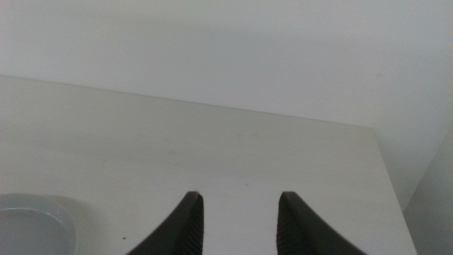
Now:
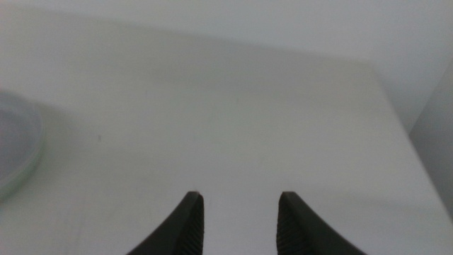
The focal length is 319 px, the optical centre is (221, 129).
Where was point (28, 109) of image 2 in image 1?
[66, 211]
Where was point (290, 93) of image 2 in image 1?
[300, 176]
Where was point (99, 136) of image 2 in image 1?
[128, 237]
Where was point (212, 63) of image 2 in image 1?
[227, 143]
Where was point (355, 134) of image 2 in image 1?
[361, 224]
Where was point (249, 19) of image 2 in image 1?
[260, 96]
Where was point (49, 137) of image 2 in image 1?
[85, 240]
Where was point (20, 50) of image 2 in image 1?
[56, 140]
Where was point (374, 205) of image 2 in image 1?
out of view
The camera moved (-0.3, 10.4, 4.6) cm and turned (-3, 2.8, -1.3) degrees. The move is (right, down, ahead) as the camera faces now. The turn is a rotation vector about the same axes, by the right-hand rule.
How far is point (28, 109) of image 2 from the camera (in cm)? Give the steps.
In image 1: (66, 211)
Lens distortion: small
Without the rotation = (66, 211) rotated by (3, -2.8, 1.3) degrees = (47, 192)
Disparity in y = 192 - 109 = 83 px
Pixels from centre = 192 - 129 = 63 px
Depth = (focal length * move down - pixels from centre * move ahead) / disparity = (319 * 10.4 - 63 * 4.6) / 83 = (3317.6 - 289.8) / 83 = 3027.8 / 83 = 36.5 cm
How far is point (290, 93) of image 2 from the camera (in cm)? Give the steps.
In image 1: (300, 176)
Lens distortion: small
Without the rotation = (300, 176) rotated by (3, -2.8, 1.3) degrees = (282, 160)
Disparity in y = 160 - 93 = 67 px
Pixels from centre = 160 - 129 = 31 px
Depth = (focal length * move down - pixels from centre * move ahead) / disparity = (319 * 10.4 - 31 * 4.6) / 67 = (3317.6 - 142.6) / 67 = 3175 / 67 = 47.4 cm
